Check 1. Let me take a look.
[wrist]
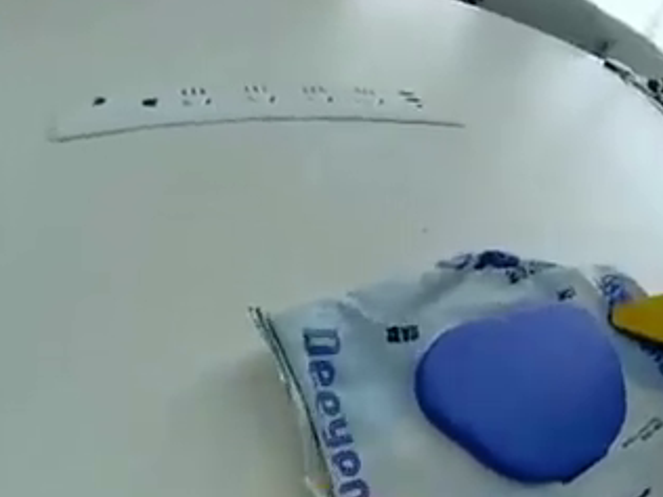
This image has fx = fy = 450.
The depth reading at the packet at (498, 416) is 13.6 centimetres.
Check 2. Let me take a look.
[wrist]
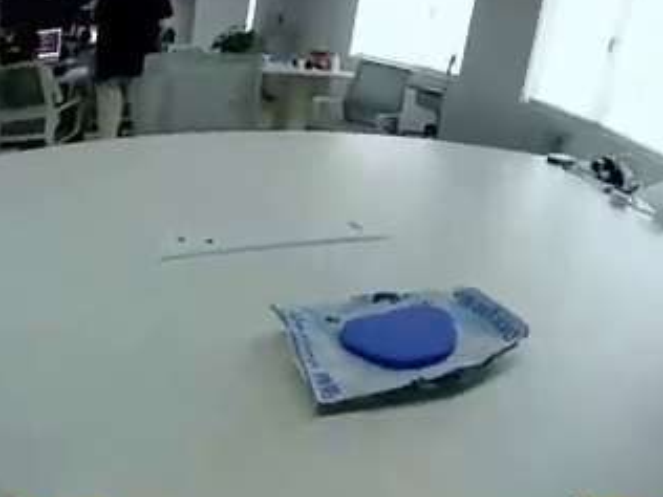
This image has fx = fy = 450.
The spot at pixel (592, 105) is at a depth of 224.4 centimetres.
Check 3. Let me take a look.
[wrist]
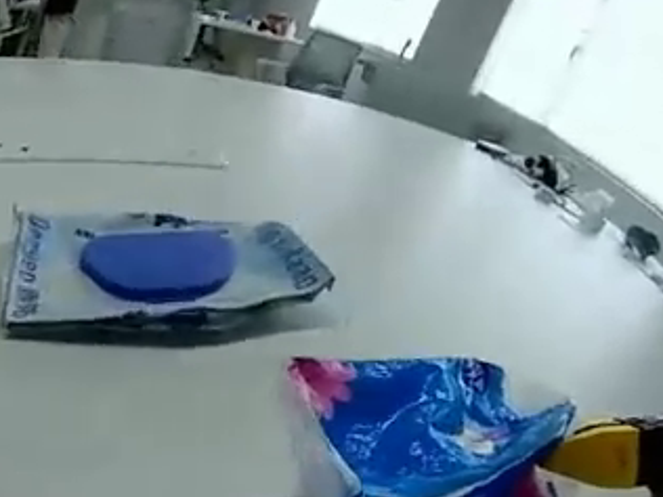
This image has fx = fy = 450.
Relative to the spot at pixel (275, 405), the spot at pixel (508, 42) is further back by 224.1 centimetres.
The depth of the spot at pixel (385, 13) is 349.4 centimetres.
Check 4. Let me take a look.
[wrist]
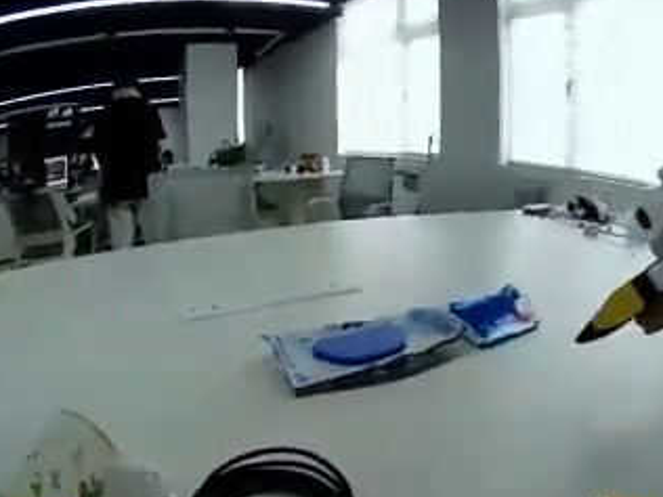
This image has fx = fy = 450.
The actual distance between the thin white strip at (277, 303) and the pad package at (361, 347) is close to 22.2 centimetres.
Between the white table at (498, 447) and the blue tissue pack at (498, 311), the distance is 27.1 centimetres.
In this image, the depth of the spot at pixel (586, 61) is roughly 221.9 centimetres.
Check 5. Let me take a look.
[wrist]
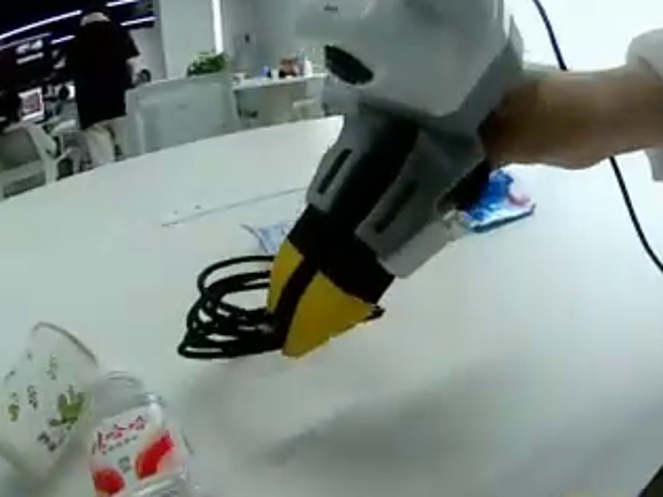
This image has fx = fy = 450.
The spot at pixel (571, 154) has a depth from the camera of 18.7 centimetres.
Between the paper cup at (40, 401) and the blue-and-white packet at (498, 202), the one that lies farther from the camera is the blue-and-white packet.
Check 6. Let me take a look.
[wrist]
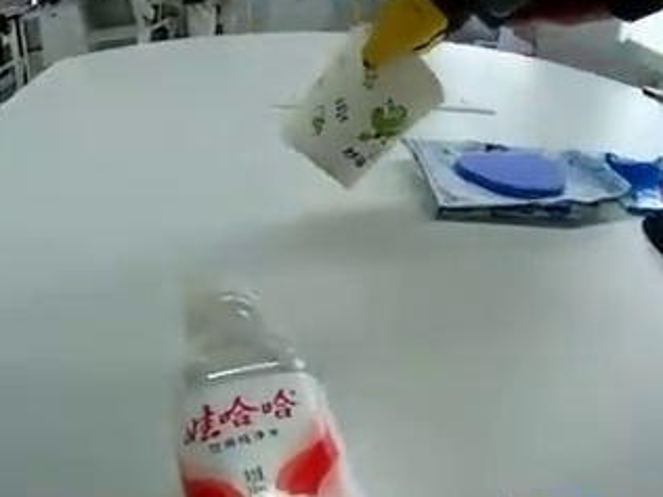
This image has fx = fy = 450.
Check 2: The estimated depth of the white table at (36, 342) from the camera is 31.1 centimetres.
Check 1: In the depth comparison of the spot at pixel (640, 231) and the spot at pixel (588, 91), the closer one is the spot at pixel (640, 231).
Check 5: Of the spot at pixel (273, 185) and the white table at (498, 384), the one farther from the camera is the spot at pixel (273, 185).
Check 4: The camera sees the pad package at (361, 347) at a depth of 46.8 centimetres.
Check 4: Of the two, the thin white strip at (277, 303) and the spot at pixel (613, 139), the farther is the spot at pixel (613, 139).
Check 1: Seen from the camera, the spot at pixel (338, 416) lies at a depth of 12.7 centimetres.
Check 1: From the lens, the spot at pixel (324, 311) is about 14.8 centimetres away.
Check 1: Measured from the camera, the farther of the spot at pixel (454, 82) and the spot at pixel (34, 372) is the spot at pixel (454, 82).
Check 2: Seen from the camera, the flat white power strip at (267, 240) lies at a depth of 53.0 centimetres.
